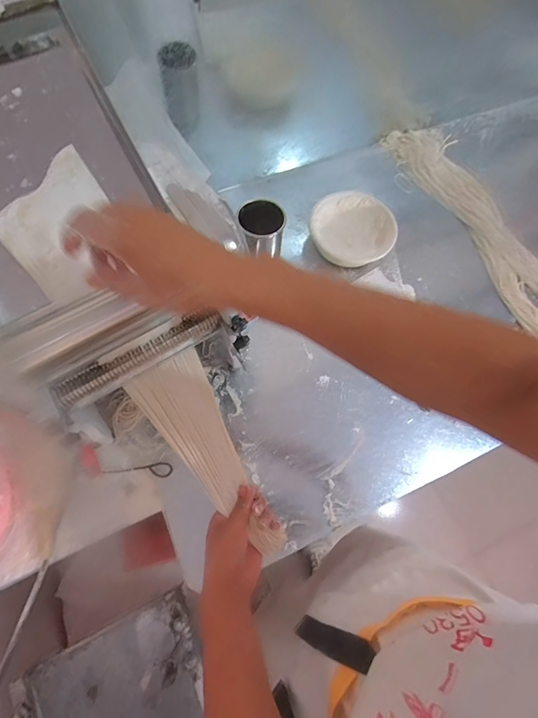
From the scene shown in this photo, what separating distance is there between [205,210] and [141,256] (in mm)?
169

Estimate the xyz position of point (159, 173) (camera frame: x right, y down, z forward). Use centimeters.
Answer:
(-13.2, -22.4, 45.0)

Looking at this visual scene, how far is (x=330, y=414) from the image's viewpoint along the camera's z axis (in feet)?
2.42

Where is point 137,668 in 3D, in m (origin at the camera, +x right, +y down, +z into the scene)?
(-0.283, 0.668, 0.804)

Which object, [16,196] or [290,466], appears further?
[290,466]

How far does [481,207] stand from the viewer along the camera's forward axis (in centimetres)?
96.5

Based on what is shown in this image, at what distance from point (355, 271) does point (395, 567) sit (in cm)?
60.2

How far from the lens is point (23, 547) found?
0.63 metres

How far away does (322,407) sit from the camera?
2.426ft

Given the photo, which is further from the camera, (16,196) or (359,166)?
(359,166)

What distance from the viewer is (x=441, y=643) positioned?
0.34 m

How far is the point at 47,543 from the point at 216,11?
1346 millimetres

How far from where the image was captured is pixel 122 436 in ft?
2.27

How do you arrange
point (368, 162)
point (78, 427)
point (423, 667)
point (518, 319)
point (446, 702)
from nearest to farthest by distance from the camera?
point (446, 702), point (423, 667), point (78, 427), point (518, 319), point (368, 162)

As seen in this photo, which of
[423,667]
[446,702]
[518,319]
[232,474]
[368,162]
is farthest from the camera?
[368,162]

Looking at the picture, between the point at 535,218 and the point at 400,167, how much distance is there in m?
0.41

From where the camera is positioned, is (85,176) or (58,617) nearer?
(85,176)

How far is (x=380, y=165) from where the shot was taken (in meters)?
1.02

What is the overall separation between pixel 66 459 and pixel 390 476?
589 mm

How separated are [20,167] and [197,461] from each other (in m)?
0.43

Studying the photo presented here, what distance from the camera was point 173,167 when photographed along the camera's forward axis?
458 millimetres

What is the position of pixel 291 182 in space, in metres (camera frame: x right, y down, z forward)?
(0.061, -0.468, 0.991)

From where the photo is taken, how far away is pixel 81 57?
1.375 ft
